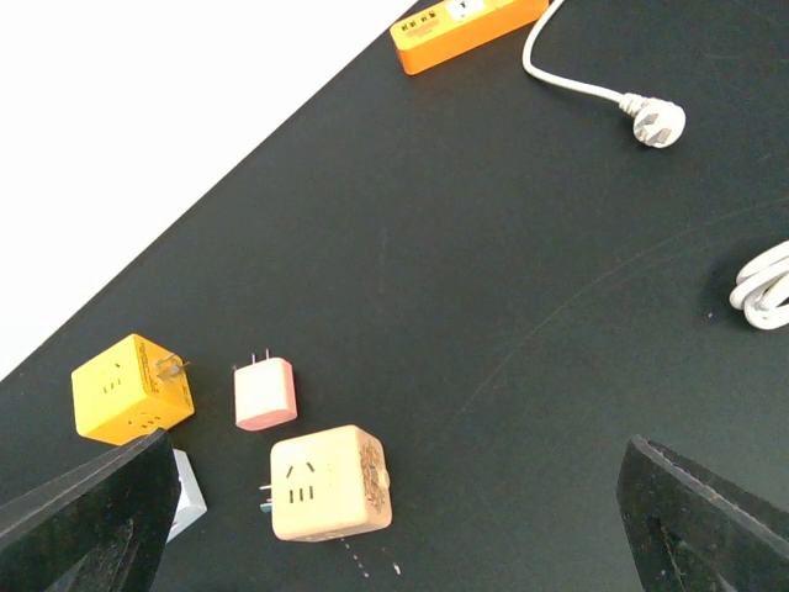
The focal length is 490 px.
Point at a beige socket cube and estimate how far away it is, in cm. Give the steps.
Pixel: (329, 477)
Edge pixels: (271, 495), (388, 473)
Size in pixels = √((388 - 271)² + (495 - 473)²) = 119 px
Real size ≈ 7.2 cm
Depth = focal length · real size / size in pixels = 490 · 7.2 / 119 = 29.6 cm
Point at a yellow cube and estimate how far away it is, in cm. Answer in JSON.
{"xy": [130, 389], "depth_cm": 35.1}
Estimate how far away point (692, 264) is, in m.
0.330
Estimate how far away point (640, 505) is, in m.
0.086
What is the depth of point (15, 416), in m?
0.458
